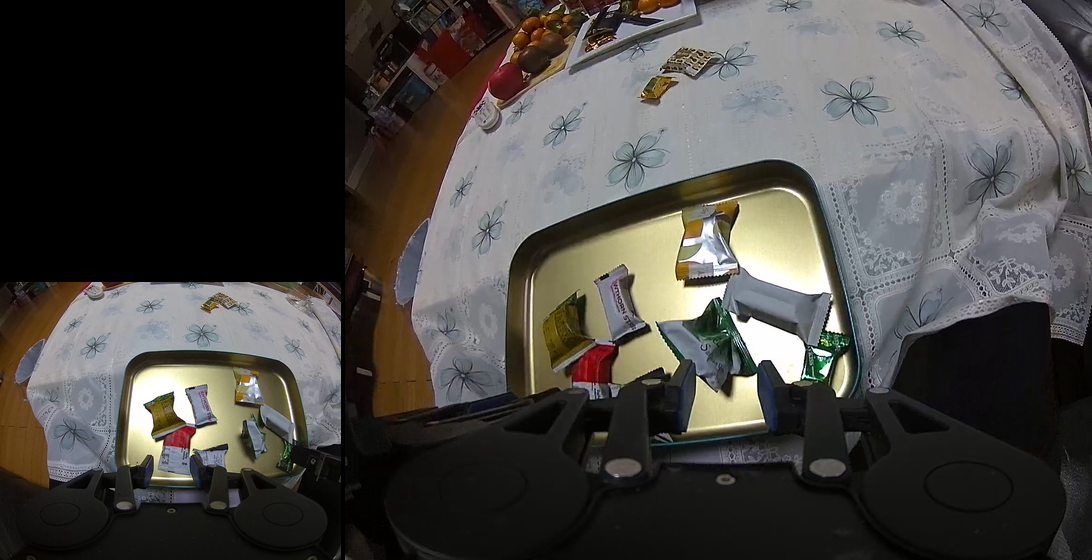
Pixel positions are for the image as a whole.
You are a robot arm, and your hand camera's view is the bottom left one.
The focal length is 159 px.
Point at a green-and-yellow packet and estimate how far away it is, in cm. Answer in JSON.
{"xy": [164, 414], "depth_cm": 22.6}
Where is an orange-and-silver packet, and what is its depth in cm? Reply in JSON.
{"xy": [248, 387], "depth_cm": 24.0}
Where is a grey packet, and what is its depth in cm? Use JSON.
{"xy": [277, 421], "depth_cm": 21.6}
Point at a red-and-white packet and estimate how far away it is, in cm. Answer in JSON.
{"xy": [176, 450], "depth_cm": 22.8}
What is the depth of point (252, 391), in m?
0.24
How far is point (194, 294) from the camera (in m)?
0.35
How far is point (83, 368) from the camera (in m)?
0.30
